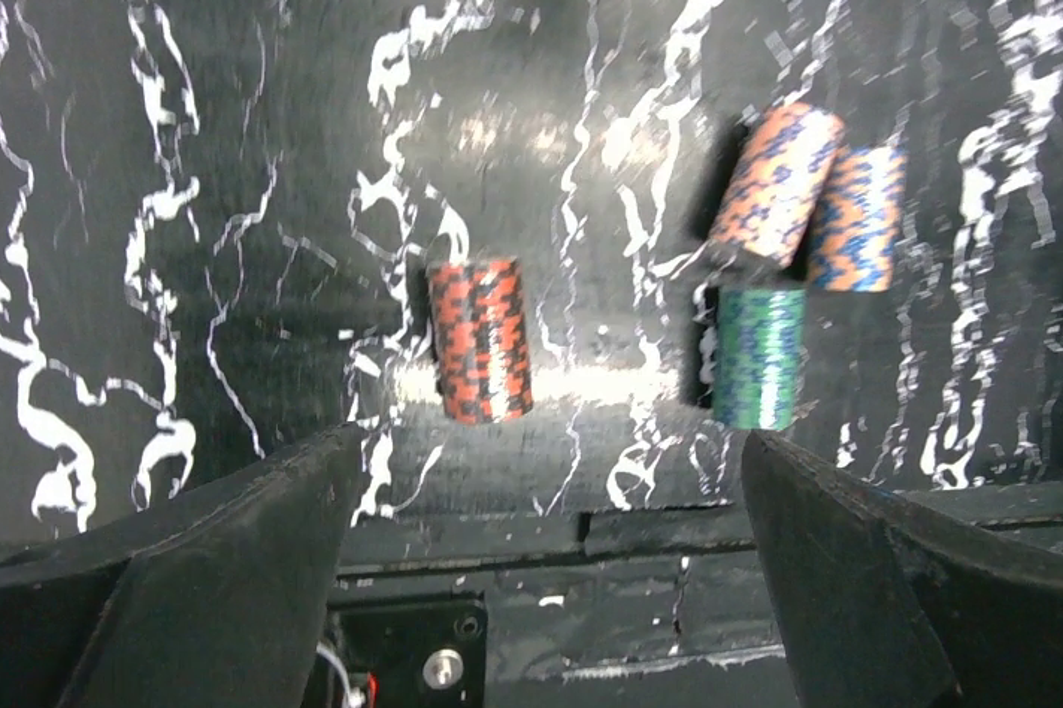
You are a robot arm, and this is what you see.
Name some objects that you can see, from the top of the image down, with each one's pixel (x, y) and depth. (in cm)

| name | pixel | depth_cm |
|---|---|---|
| orange patterned cylinder | [774, 191] | 28.9 |
| orange patterned cylinder | [856, 220] | 30.6 |
| orange patterned cylinder | [481, 345] | 26.4 |
| green cylinder | [757, 368] | 30.5 |

